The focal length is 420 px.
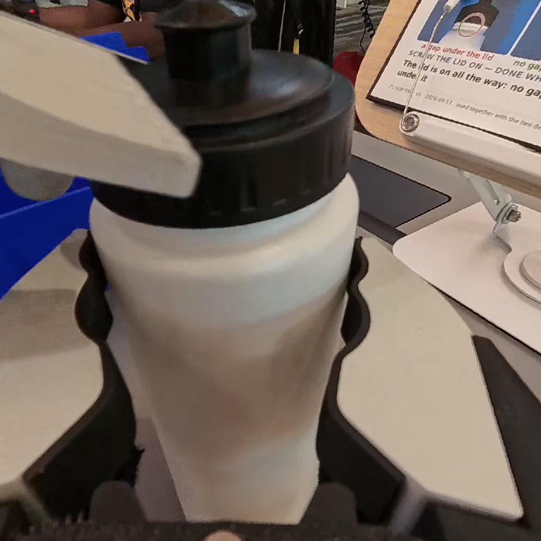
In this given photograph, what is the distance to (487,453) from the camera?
69 mm

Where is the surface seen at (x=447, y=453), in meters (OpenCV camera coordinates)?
(0.027, 0.028, 0.068)

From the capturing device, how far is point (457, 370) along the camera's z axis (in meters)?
0.084

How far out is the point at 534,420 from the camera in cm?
7.6

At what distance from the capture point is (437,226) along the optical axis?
0.422 metres

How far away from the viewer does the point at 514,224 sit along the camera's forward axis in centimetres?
41.4

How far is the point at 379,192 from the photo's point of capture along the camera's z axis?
48.3cm

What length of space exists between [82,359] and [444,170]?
526mm

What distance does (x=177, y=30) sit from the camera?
3.15 inches

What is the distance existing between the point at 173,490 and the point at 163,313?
0.171 metres

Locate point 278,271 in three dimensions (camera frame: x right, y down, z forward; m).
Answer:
(0.001, 0.000, 0.089)

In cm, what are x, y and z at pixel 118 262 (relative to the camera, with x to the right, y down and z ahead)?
(-3.5, -0.2, 9.3)

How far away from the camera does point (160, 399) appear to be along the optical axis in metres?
0.124

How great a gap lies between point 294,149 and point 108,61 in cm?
3.5

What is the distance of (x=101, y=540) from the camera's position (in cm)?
4.8
